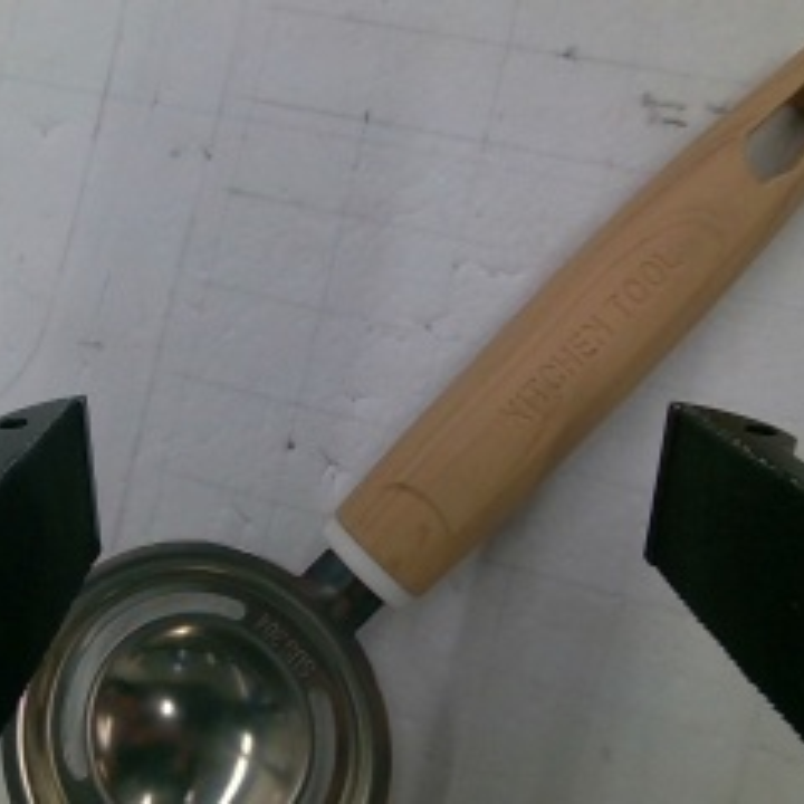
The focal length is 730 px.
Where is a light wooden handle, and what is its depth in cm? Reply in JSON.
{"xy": [597, 329], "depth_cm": 12.1}
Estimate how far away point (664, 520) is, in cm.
9.8
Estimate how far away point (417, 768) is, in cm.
14.0
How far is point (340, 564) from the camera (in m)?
0.13
